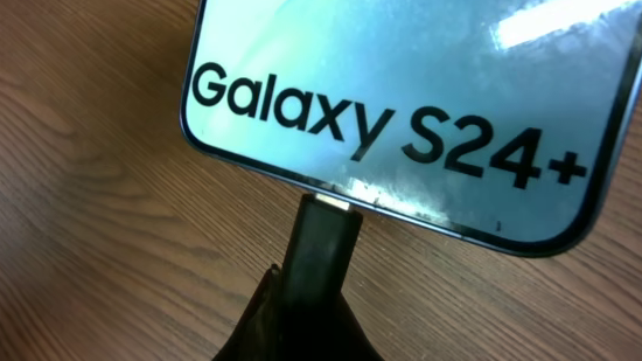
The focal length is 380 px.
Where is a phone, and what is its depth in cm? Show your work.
Pixel: (417, 69)
Endpoints: (197, 17), (632, 104)
Size in the image = √((632 − 197)² + (104 − 17)²) = 444 px
True size ≈ 7.2 cm
Distance from the camera = focal length × true size / size in the image = 380 × 7.2 / 444 = 6.2 cm
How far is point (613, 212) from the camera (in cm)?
23.2
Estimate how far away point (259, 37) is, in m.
0.068
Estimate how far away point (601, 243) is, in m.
0.228
